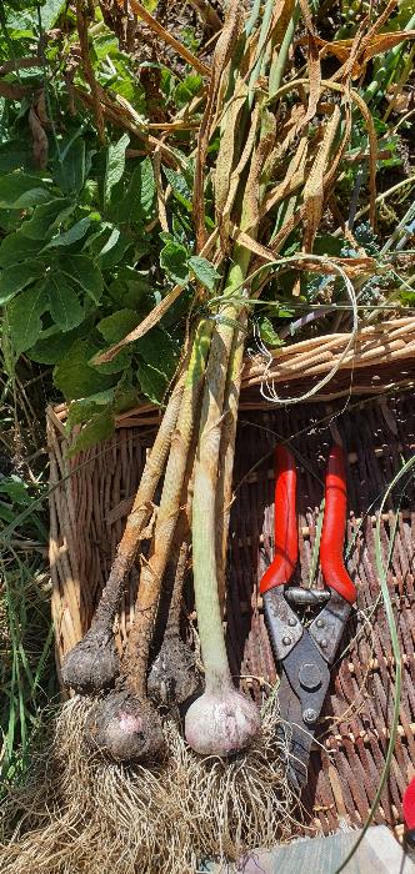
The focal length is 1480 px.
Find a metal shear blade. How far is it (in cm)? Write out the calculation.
Location: (301, 703)
Edge pixels: (296, 788), (306, 631)
Size in the image = sqrt((306 - 296)**2 + (788 - 631)**2) = 157 px
True size ~ 9.6 cm
Depth = focal length * true size / size in the image = 1480 * 9.6 / 157 = 90.5 cm
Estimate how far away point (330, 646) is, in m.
0.902
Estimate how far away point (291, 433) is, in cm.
96.6
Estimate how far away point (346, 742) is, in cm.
92.4
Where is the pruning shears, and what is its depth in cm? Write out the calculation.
Location: (285, 597)
Edge pixels: (298, 789), (335, 445)
Size in the image = sqrt((335 - 298)**2 + (789 - 445)**2) = 346 px
True size ~ 21.3 cm
Depth = focal length * true size / size in the image = 1480 * 21.3 / 346 = 91.1 cm
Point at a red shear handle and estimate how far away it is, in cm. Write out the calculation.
Location: (335, 527)
Edge pixels: (334, 446), (345, 599)
Size in the image = sqrt((345 - 334)**2 + (599 - 446)**2) = 153 px
True size ~ 9.6 cm
Depth = focal length * true size / size in the image = 1480 * 9.6 / 153 = 92.9 cm
